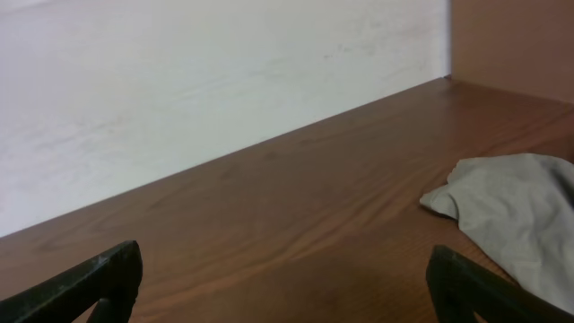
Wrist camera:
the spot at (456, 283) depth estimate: 0.080 meters
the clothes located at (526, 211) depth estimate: 0.269 meters
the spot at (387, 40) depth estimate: 0.601 meters
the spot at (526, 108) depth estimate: 0.467 meters
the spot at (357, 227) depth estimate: 0.341 meters
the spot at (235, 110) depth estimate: 0.583 meters
